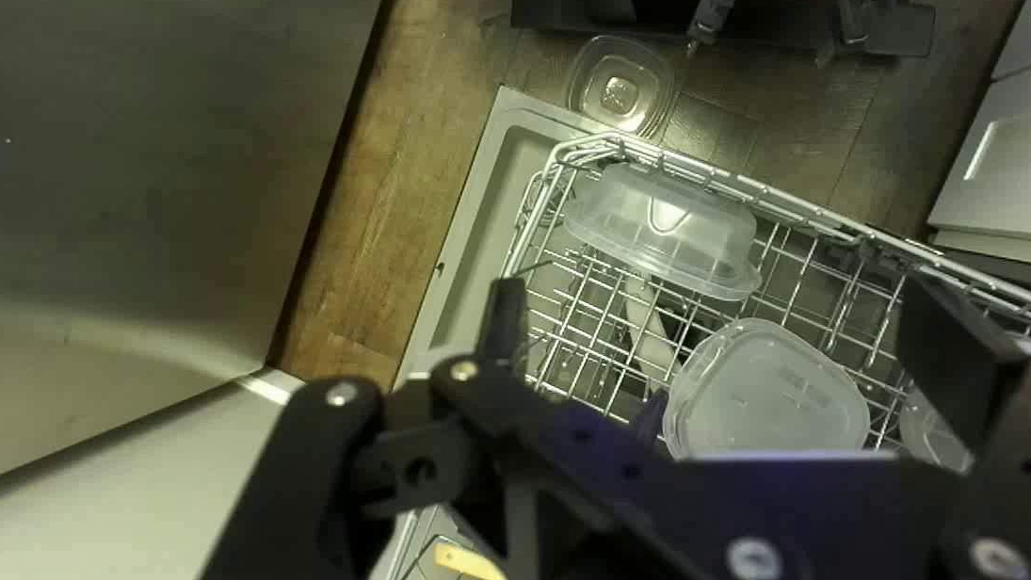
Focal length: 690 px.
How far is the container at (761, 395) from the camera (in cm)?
58.1
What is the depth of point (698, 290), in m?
0.523
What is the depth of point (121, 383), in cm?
93.2
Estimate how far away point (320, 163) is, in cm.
118.0
